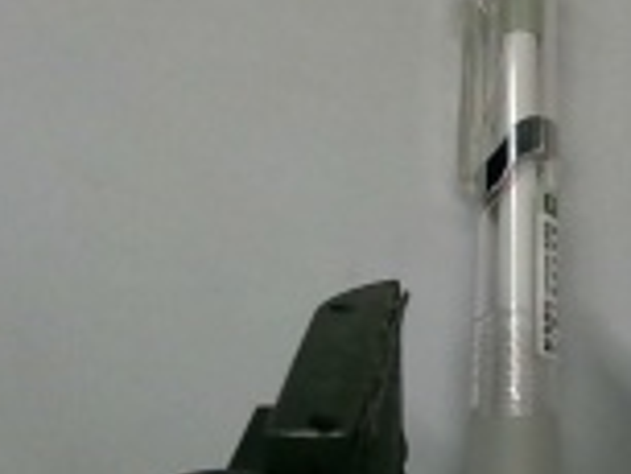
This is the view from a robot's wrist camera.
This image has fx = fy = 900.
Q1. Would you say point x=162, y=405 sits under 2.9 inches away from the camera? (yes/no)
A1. No.

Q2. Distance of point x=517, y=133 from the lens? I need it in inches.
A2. Approx. 5.1 inches.

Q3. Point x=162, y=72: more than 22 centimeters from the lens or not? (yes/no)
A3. No.

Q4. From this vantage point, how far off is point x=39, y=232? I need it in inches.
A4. Approx. 5.7 inches.

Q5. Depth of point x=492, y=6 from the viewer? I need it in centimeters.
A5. Approx. 14.1 centimeters.

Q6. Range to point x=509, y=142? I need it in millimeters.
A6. Approx. 128 millimeters.

